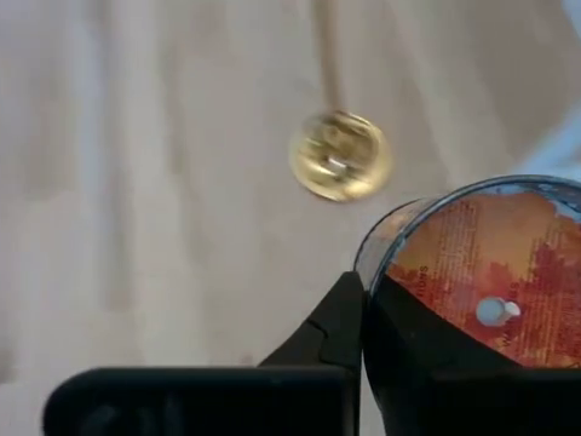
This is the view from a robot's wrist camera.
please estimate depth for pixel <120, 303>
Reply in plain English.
It's roughly 287mm from the lens.
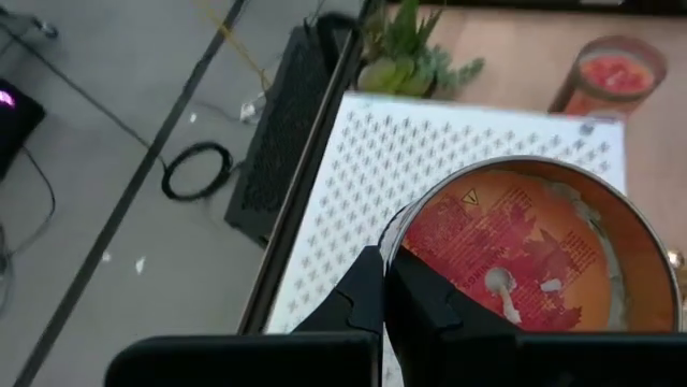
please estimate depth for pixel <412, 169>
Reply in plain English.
It's roughly 258mm from the lens.
